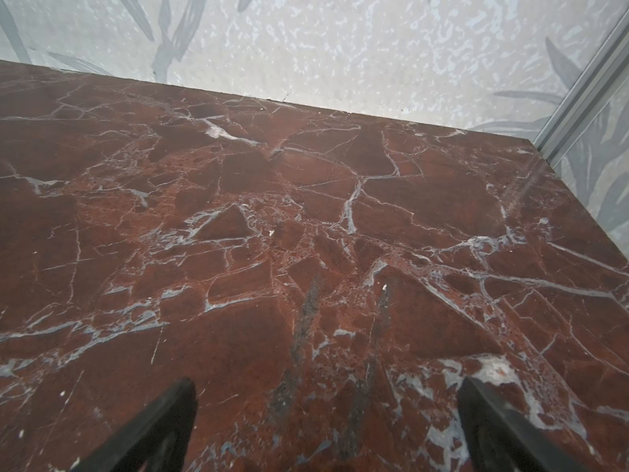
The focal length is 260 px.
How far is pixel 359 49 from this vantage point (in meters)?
0.364

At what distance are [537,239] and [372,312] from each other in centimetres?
19.4

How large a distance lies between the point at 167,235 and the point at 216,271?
53 millimetres

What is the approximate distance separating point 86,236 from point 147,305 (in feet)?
0.271

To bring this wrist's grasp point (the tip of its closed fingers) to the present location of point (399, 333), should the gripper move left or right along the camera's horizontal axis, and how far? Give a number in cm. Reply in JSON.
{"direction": "right", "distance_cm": 5.6}

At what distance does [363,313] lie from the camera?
0.618ft

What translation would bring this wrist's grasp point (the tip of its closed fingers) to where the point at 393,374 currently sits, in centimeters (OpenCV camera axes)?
(4.7, 3.0, 6.9)

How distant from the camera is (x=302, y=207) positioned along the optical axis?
25.2cm

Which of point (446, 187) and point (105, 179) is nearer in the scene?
point (105, 179)

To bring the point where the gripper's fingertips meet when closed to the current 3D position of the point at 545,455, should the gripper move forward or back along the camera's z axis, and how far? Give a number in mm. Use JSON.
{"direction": "back", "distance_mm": 36}

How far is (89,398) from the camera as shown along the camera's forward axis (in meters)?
0.144

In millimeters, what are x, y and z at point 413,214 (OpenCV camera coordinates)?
(98, -20, 259)

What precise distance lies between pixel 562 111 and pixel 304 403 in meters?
0.496

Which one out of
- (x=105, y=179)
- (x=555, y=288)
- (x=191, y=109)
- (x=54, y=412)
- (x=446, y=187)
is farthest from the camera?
(x=191, y=109)

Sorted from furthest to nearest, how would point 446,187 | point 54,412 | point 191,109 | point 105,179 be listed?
point 191,109 > point 446,187 > point 105,179 > point 54,412

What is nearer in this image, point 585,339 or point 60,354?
point 60,354

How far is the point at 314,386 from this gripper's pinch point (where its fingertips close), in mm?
70

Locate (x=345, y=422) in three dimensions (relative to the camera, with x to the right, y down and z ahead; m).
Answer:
(0.017, 0.096, 0.146)

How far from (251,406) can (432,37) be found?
0.432 m

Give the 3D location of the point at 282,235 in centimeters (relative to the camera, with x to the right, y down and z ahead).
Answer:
(-2.7, 0.0, 22.8)

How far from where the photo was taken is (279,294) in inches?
7.56

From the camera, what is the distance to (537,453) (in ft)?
0.194

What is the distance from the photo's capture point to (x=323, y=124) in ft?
1.176

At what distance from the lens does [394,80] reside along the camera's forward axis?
0.383 meters

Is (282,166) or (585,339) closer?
(585,339)

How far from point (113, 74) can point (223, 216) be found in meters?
0.362

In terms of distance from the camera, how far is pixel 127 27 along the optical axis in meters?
0.378
